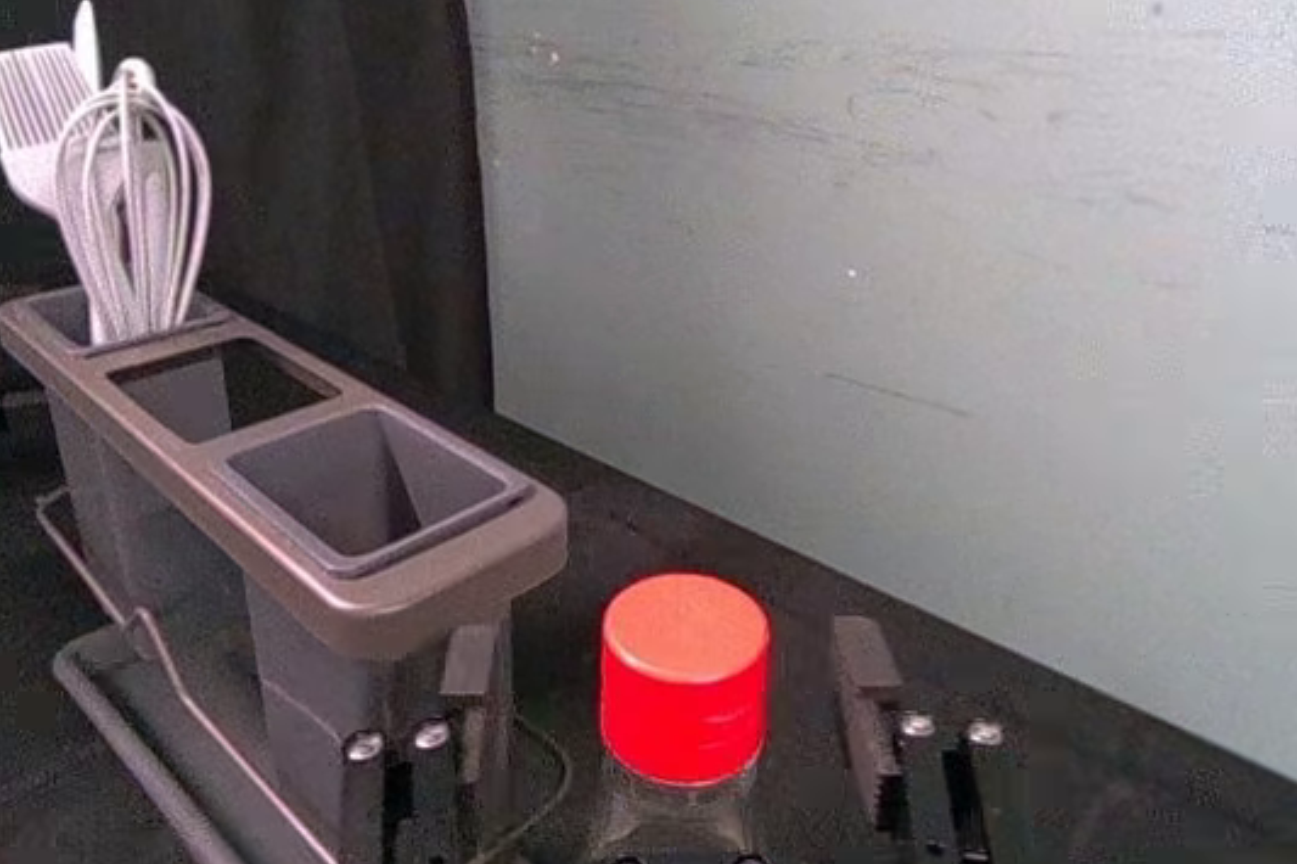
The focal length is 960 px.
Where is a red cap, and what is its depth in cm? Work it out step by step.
Position in the image: (687, 680)
Endpoints: (685, 573), (685, 789)
Size in the image = 789 − 573 = 216 px
Real size ≈ 3.6 cm
Distance = focal length × real size / size in the image = 960 × 3.6 / 216 = 16.0 cm
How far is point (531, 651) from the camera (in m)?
0.409
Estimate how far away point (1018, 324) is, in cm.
68.3
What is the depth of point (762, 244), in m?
0.811
